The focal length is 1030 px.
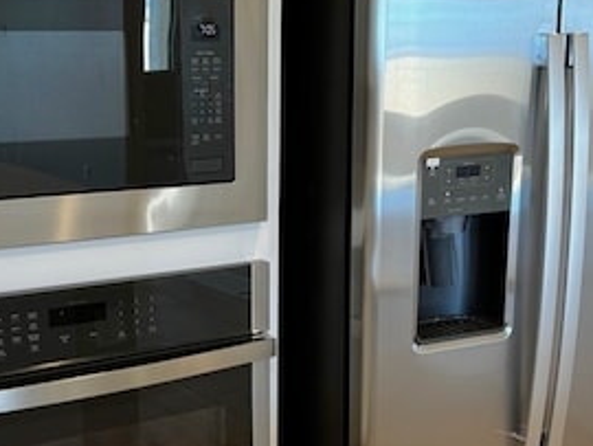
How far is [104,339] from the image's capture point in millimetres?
1701

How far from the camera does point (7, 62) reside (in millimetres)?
1541

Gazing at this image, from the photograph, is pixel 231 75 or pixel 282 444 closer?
pixel 231 75

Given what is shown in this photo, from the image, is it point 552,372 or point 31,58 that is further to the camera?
point 552,372

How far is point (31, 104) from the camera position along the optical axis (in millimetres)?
1571

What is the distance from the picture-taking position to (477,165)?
188cm

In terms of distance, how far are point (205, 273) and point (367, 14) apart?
515 millimetres

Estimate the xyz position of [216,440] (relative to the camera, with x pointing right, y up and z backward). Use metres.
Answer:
(-0.15, -0.40, -1.88)

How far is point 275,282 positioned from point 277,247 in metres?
0.07

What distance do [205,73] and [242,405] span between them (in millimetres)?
606

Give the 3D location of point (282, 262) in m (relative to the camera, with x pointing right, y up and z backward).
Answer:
(-0.03, -0.08, -2.05)

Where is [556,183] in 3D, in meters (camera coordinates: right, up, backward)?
(0.47, 0.07, -1.90)

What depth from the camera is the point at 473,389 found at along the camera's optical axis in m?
1.96

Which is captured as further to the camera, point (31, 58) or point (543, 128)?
point (543, 128)

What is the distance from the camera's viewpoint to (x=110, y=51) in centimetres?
163

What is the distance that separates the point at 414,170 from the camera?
1.82m

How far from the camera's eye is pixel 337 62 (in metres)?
1.83

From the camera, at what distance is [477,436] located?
1.99 meters

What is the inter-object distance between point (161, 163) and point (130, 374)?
0.36m

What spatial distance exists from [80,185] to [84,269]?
139 millimetres

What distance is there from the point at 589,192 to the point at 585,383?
40cm
